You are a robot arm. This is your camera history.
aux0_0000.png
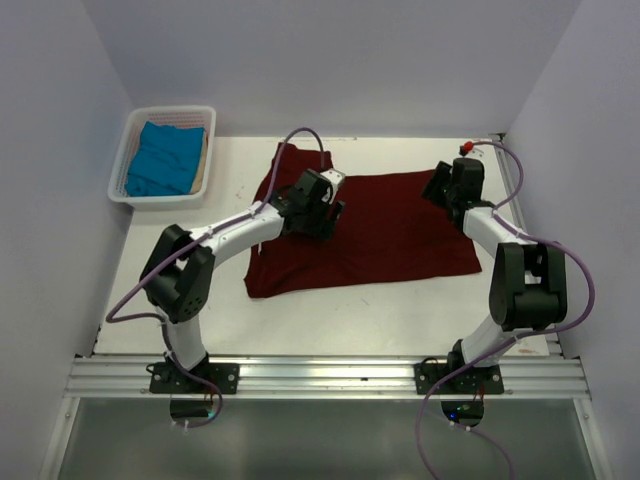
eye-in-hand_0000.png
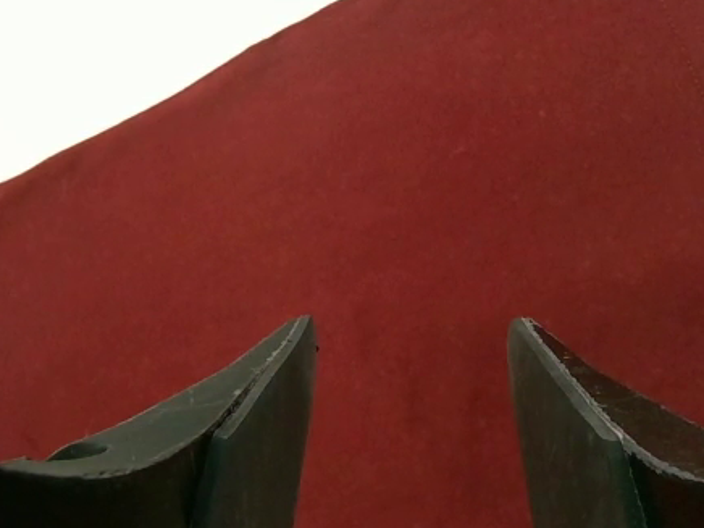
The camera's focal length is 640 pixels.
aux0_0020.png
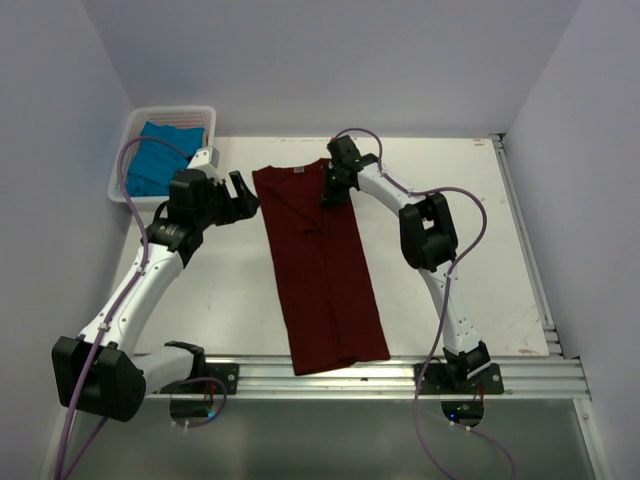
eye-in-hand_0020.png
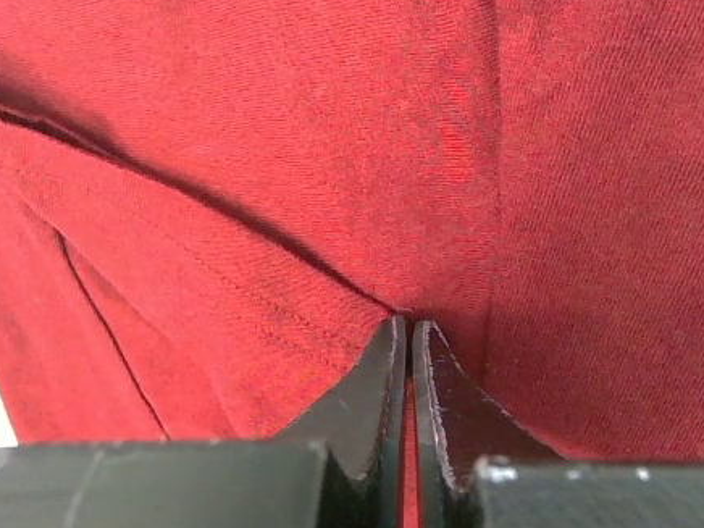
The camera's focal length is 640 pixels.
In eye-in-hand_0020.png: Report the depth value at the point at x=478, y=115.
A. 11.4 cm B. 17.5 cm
A
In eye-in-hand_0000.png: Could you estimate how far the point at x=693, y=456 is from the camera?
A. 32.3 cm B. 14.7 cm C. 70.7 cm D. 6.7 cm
D
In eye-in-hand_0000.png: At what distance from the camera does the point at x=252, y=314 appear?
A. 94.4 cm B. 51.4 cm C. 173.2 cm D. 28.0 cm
D
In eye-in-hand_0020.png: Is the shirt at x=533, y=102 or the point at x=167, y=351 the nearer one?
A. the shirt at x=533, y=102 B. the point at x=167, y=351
A
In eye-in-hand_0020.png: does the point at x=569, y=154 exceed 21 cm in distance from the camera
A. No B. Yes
A
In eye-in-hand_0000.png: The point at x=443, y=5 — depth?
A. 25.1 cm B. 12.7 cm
A
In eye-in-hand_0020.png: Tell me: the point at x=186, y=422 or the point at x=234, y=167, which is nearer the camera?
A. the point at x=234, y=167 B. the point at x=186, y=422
A
